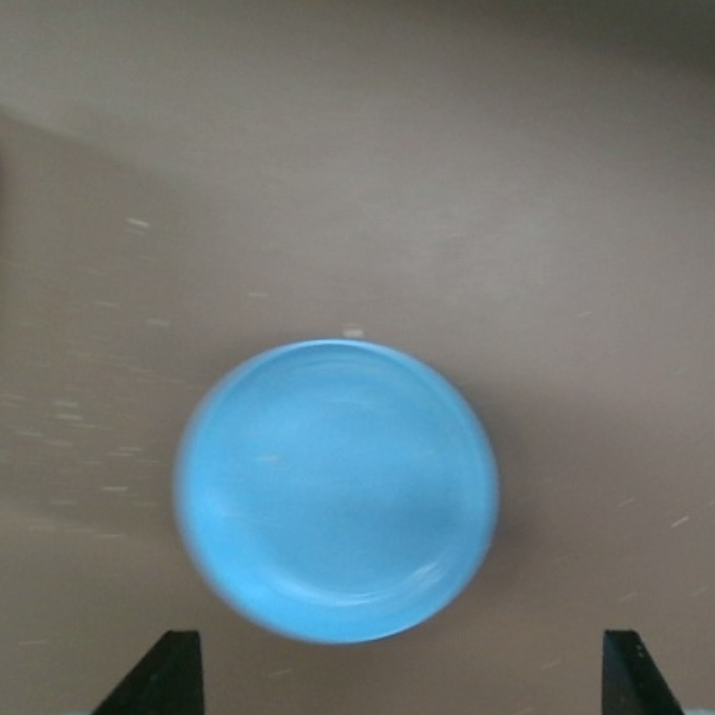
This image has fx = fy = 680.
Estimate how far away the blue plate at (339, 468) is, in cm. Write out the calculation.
Actual span ≈ 19.9 cm
Opposite edges: (336, 340), (336, 642)
Apparent span = 642 − 340 = 302 px
Distance = focal length × actual span ÷ apparent span = 680 × 19.9 ÷ 302 = 44.8 cm
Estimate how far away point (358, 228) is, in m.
0.436
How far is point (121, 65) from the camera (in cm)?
42.2
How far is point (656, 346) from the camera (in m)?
0.445
